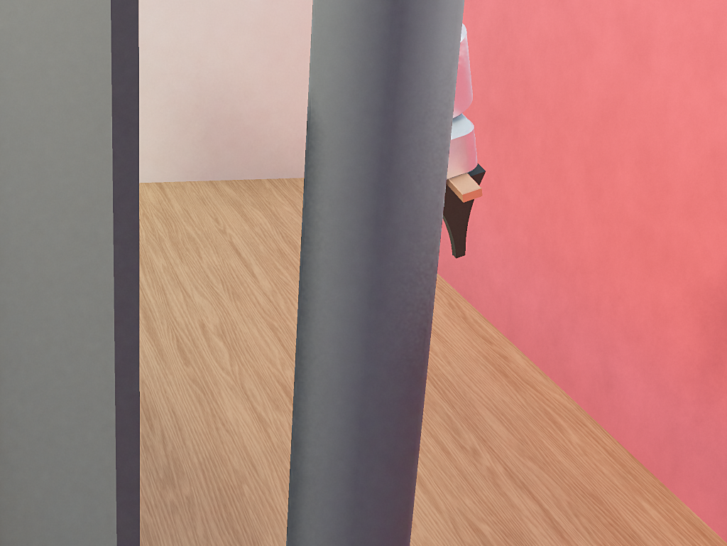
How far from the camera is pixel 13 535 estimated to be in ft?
1.85

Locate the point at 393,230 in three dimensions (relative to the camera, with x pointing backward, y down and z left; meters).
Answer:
(-0.326, -0.012, -0.009)

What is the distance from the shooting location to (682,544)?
2.810 ft

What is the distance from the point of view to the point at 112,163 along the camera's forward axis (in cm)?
32.4

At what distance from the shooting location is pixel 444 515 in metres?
0.87

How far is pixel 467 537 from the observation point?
33.23 inches

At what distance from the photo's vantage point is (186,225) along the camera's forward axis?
4.798ft

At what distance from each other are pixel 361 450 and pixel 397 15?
0.14 meters

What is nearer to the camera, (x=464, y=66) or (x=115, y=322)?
(x=115, y=322)

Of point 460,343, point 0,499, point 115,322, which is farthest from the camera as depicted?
point 460,343

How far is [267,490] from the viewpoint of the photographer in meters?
0.89

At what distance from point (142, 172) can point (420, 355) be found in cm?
131.9

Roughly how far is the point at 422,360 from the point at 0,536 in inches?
13.82

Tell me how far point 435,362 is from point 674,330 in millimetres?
238

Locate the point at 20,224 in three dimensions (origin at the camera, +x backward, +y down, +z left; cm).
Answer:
(-45.5, -2.0, 14.1)

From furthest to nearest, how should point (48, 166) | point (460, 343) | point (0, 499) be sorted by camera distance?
1. point (460, 343)
2. point (0, 499)
3. point (48, 166)

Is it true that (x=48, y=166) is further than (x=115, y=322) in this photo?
Yes

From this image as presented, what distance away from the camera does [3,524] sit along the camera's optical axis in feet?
1.93

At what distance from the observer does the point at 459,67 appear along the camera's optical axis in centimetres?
60.5

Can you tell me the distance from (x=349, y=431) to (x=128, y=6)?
0.476ft

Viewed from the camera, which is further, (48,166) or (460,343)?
(460,343)

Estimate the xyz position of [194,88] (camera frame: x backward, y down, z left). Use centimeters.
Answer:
(-159.5, -26.5, 24.4)

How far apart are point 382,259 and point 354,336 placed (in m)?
0.03
